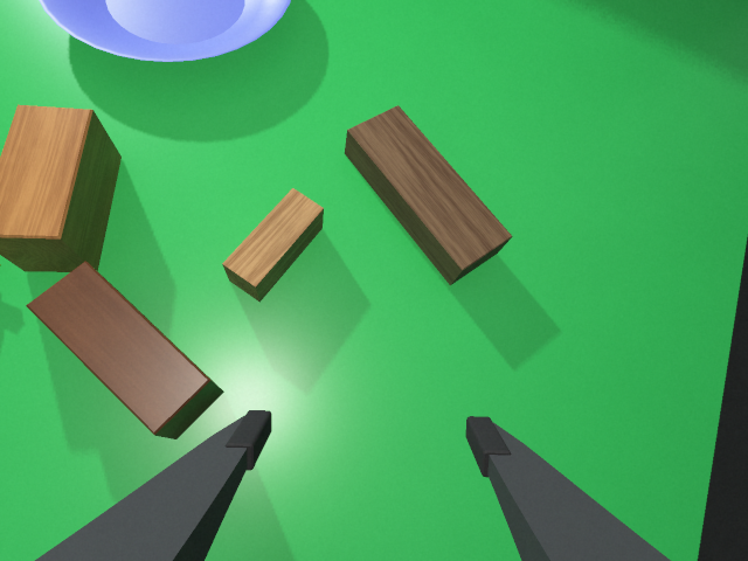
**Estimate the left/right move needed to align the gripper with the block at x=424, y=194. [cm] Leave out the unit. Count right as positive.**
+3

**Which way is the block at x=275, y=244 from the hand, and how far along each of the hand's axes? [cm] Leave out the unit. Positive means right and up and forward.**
(-6, +5, +13)

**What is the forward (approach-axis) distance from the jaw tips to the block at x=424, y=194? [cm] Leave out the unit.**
16

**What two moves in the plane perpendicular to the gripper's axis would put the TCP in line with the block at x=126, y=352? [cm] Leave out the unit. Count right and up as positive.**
(-12, +0)

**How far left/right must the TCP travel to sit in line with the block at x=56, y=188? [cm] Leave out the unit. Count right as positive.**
-17

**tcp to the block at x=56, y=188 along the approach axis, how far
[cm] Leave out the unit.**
10

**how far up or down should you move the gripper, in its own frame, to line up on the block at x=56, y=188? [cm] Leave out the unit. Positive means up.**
+8

